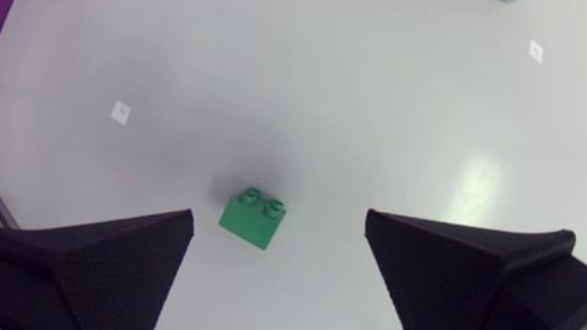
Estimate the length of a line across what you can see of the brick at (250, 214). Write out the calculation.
True span ≈ 3.2 cm
Opposite edges: (227, 202), (277, 229)
Apparent span = sqrt((277 - 227)^2 + (229 - 202)^2) = 57 px
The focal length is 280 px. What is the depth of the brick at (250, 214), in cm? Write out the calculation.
Distance = focal length * true span / apparent span = 280 * 3.2 / 57 = 15.7 cm
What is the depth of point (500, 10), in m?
0.156
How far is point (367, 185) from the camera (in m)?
0.175
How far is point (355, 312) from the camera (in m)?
0.176
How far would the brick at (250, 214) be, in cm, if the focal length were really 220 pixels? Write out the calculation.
Distance = focal length * true span / apparent span = 220 * 3.2 / 57 = 12.4 cm
